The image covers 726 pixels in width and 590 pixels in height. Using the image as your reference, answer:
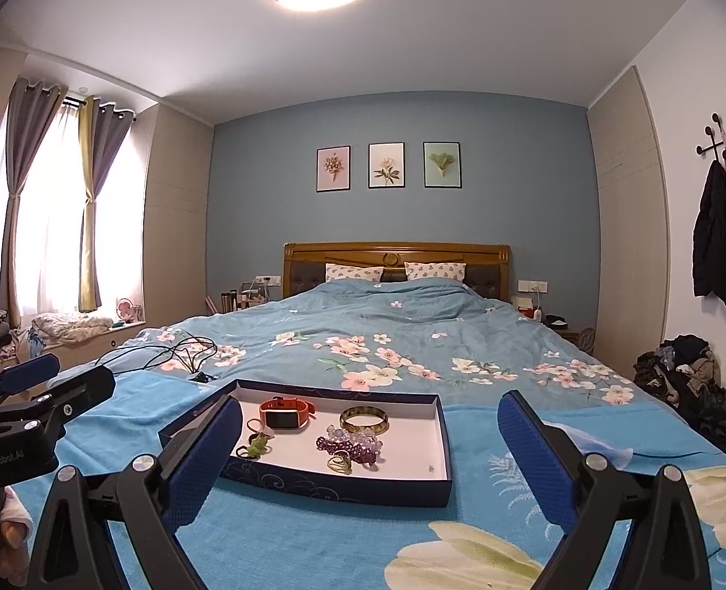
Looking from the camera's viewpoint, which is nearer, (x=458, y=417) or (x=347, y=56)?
(x=458, y=417)

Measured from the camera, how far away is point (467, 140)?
89.25 inches

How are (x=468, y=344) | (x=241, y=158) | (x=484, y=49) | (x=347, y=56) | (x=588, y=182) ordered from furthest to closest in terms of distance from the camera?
1. (x=241, y=158)
2. (x=588, y=182)
3. (x=347, y=56)
4. (x=484, y=49)
5. (x=468, y=344)

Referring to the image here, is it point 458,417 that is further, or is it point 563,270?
point 563,270

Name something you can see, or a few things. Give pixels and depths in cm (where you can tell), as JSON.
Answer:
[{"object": "orange watch", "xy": [287, 414], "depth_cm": 35.9}, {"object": "brown-green bangle", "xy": [364, 419]}]

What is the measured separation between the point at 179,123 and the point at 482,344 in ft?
9.95

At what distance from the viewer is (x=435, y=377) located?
0.77m

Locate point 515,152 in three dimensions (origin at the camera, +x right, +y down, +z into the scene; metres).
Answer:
(1.233, -1.184, 2.187)

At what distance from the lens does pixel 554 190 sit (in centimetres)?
214.1

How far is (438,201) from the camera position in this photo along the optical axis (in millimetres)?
2372

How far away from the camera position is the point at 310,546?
0.18m

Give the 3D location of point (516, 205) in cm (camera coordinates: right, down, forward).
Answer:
(121.3, -72.6, 223.4)

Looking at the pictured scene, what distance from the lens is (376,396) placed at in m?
0.41

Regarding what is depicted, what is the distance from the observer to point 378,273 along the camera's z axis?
2.33 metres

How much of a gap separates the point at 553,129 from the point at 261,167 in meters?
2.64

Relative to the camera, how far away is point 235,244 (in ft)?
9.22

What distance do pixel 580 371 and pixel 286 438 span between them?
83.8 centimetres

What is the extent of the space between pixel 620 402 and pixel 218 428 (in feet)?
2.61
